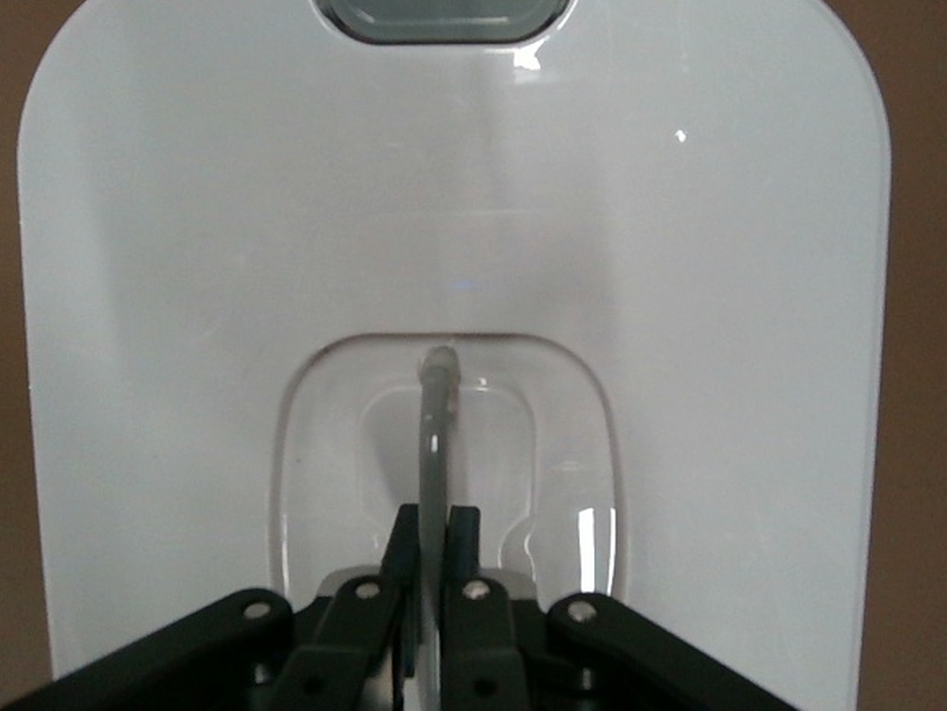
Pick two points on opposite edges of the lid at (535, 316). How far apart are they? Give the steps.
Actual size: about 22.3 cm
Opposite edges: (24, 292), (880, 333)
Size in the image = sqrt((880 - 24)^2 + (333 - 292)^2) = 857 px
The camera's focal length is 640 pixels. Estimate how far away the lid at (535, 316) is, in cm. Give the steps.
Depth = focal length * actual size / size in the image = 640 * 22.3 / 857 = 16.7 cm
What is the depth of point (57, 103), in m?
0.16
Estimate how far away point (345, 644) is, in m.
0.10
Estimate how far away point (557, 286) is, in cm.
16.0
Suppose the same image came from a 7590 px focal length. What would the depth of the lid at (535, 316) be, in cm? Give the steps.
Depth = focal length * actual size / size in the image = 7590 * 22.3 / 857 = 197.5 cm
